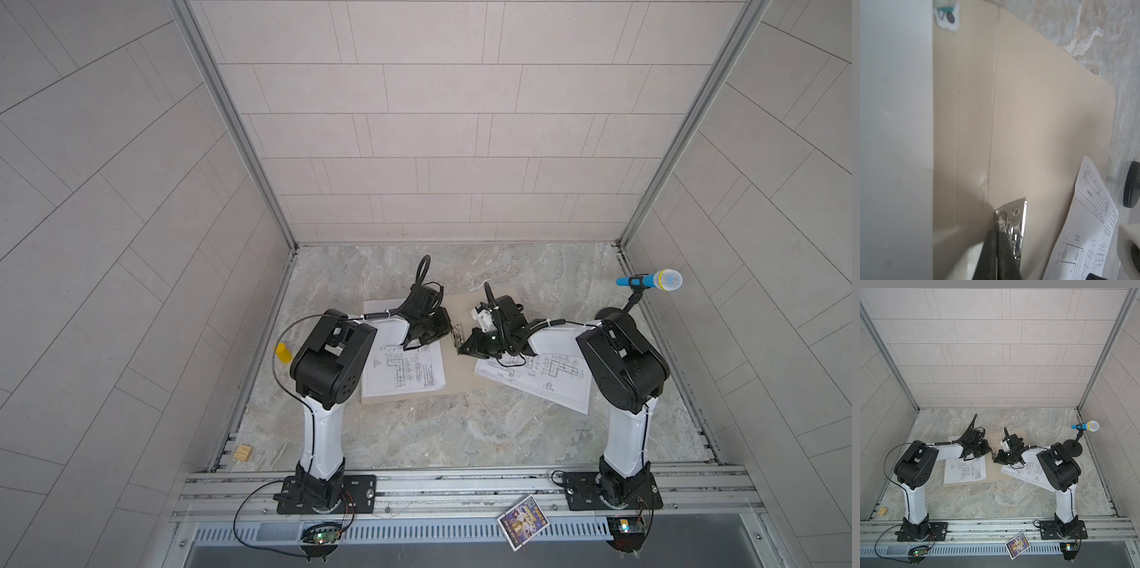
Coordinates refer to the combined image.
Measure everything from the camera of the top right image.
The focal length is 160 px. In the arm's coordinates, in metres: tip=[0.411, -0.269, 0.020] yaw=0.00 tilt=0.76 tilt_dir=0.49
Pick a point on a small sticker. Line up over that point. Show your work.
Small sticker: pixel (947, 14)
Spot straight below the gripper: (987, 234)
Gap right in the picture ≈ -0.023 m
Gap up in the picture ≈ 0.107 m
Picture right, in the arm's axes = (cos(yaw), sin(yaw)) = (cos(0.00), sin(0.00)) = (1.000, 0.000)
Picture up, in the arm's axes = (-sin(yaw), cos(yaw)) = (0.000, 1.000)
Move = gap right * picture right + gap up * picture up = -0.023 * (1.000, 0.000) + 0.107 * (0.000, 1.000) = (-0.023, 0.107) m
Goal = tip + move = (0.411, -0.269) + (-0.023, 0.107) = (0.388, -0.162) m
Length of the move = sqrt((-0.023)^2 + 0.107^2) = 0.109 m
Lined up already (within 0.02 m)? 0.109 >= 0.02, so no
